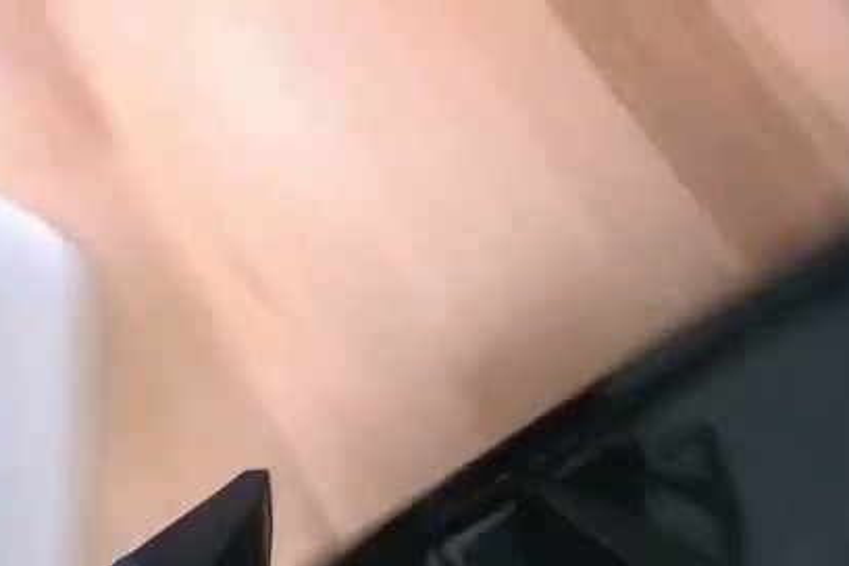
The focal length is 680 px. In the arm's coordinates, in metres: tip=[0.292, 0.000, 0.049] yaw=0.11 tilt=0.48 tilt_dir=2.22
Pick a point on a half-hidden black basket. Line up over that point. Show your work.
Half-hidden black basket: at (721, 523)
Going straight down, the gripper lands at: (447, 466)
Gap right in the picture ≈ 0.061 m
Gap up in the picture ≈ -0.011 m
Picture right, in the arm's axes = (cos(yaw), sin(yaw)) = (cos(0.11), sin(0.11)) = (0.994, 0.110)
Picture up, in the arm's axes = (-sin(yaw), cos(yaw)) = (-0.110, 0.994)
Move = gap right · picture right + gap up · picture up = 0.061 · (0.994, 0.110) + (-0.011) · (-0.110, 0.994) = (0.062, -0.004) m
Target = tip + move = (0.292, 0.000) + (0.062, -0.004) = (0.354, -0.004) m
Distance to move = √(0.062² + (-0.004)²) = 0.062 m
Lined up already (within 0.02 m)? 0.062 ≥ 0.02, so no
